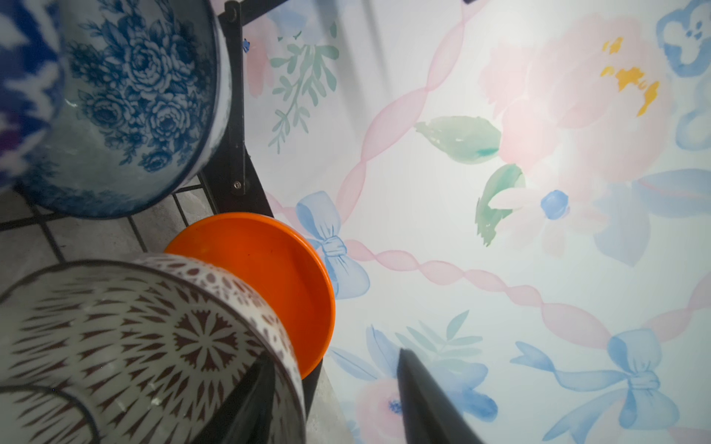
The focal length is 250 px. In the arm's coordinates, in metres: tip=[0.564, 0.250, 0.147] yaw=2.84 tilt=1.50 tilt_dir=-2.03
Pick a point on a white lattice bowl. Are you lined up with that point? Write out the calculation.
White lattice bowl: pixel (134, 346)
Going straight down, the gripper lands at: (134, 408)
Gap right in the image ≈ -0.018 m
Gap up in the image ≈ 0.018 m
Image right, in the arm's axes = (cos(yaw), sin(yaw)) = (cos(2.84), sin(2.84)) = (-0.955, 0.297)
Image up, in the arm's axes = (-sin(yaw), cos(yaw)) = (-0.297, -0.955)
Move = gap right · image right + gap up · image up = -0.018 · (-0.955, 0.297) + 0.018 · (-0.297, -0.955) = (0.012, -0.023) m
Goal = tip + move = (0.564, 0.250) + (0.012, -0.023) = (0.576, 0.227) m
Length of the move = √(0.012² + (-0.023)²) = 0.026 m
Lined up (within 0.02 m)? 0.026 ≥ 0.02, so no
